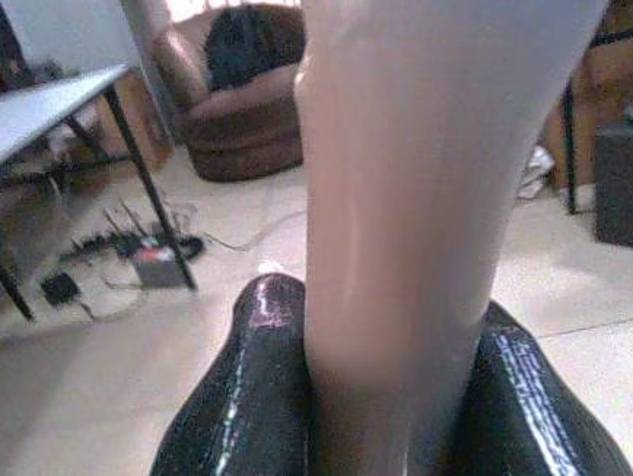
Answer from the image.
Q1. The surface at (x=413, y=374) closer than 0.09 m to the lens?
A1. Yes.

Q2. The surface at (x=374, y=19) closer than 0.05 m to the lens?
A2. No.

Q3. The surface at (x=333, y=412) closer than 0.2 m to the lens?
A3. Yes.

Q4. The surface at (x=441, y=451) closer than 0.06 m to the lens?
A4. No.

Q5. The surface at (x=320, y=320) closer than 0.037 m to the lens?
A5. No.

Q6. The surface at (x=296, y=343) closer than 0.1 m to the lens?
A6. Yes.

